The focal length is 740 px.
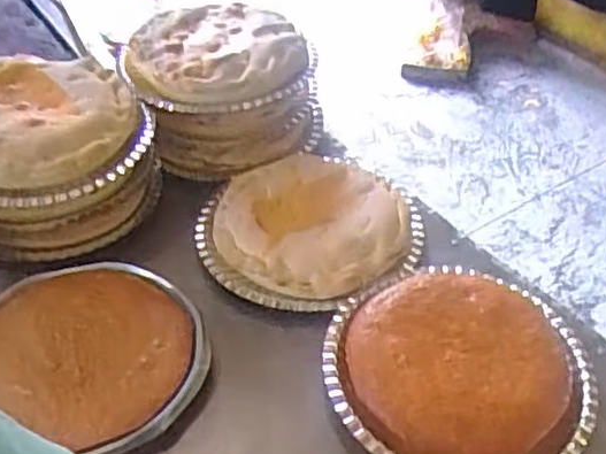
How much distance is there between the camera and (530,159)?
223.9 centimetres

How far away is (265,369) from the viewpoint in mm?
628

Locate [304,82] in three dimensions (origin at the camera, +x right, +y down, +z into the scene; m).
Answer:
(0.001, -0.159, 0.818)

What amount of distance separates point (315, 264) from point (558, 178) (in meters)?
1.68

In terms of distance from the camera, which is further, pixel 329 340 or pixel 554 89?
pixel 554 89

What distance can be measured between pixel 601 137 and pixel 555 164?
0.673 feet

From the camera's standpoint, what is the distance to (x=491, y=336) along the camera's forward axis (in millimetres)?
616

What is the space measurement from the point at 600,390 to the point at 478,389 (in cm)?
11.1

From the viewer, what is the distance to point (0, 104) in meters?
0.73

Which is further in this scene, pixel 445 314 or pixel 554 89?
pixel 554 89

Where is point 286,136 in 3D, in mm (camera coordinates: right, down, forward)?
(-18, -101, 824)

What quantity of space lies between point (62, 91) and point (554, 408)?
0.54 meters

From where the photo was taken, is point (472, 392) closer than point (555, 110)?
Yes

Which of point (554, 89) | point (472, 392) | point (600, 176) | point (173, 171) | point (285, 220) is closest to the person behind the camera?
point (472, 392)

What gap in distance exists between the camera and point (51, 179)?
68.9 centimetres

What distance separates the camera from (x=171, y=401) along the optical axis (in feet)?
1.94

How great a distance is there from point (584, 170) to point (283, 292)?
175.4 cm

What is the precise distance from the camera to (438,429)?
1.836 ft

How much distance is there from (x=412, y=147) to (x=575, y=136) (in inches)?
19.98

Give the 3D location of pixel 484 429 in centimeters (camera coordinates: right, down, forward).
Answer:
(13.6, 15.2, 55.6)

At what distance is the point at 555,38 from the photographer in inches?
106.62

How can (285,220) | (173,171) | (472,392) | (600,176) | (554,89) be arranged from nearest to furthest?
(472,392)
(285,220)
(173,171)
(600,176)
(554,89)

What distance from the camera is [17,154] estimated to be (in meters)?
0.69
